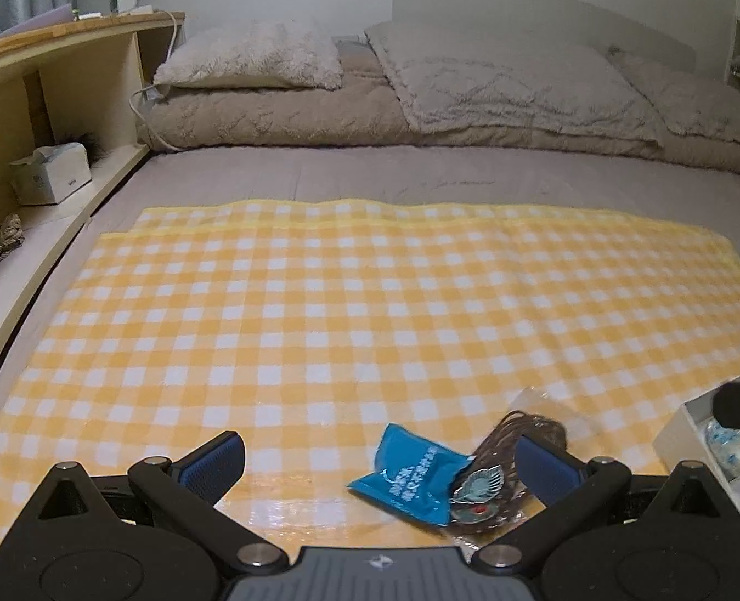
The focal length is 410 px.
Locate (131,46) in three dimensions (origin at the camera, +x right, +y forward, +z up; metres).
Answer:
(-0.462, 0.587, 0.509)

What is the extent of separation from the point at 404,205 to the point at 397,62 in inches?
17.65

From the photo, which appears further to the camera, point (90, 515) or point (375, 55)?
point (375, 55)

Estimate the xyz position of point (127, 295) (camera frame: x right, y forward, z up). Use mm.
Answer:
(-250, 372, 10)

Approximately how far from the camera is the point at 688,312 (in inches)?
15.40

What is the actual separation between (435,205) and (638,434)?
0.394 metres

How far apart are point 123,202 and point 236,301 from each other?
343 mm

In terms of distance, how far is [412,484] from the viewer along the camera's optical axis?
0.229 m

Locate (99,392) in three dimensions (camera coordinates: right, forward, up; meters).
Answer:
(-0.220, 0.274, -0.069)

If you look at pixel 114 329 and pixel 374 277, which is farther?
pixel 374 277

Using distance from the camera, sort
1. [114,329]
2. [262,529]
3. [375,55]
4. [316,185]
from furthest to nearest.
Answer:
[375,55] > [316,185] > [114,329] > [262,529]

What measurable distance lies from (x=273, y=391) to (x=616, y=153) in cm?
94.7

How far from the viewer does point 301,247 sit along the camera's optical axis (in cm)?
45.7

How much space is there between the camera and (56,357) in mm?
295

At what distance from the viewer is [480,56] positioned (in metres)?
0.789

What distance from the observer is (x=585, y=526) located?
2.39 inches

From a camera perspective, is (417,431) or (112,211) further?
(112,211)

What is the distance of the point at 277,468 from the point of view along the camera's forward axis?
246 mm

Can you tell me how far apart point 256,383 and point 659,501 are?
284 mm

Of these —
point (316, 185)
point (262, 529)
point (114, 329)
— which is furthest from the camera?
point (316, 185)

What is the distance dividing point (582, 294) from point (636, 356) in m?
0.098

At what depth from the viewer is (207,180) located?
60.4 cm

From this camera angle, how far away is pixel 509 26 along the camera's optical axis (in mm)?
951
